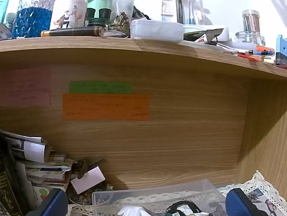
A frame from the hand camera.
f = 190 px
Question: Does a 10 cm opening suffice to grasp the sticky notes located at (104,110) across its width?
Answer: yes

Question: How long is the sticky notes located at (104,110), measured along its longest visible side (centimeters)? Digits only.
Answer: 20.9

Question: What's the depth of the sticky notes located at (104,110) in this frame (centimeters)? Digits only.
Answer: 43.7

